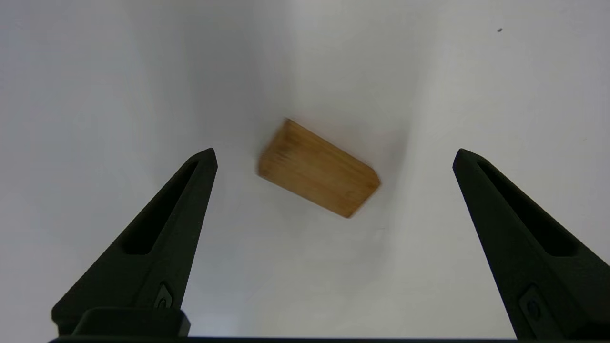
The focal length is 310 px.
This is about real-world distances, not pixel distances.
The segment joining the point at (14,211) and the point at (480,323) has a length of 45.1 centimetres.
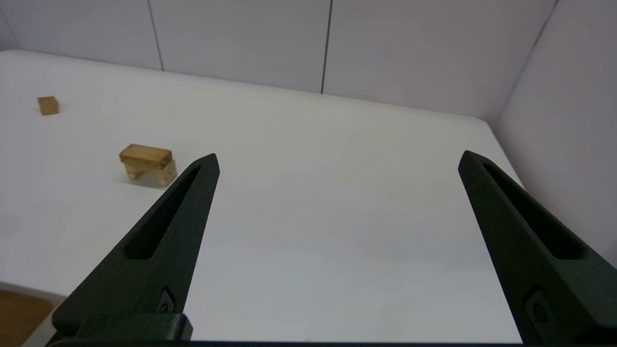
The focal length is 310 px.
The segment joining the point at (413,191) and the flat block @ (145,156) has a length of 36.7 centimetres.
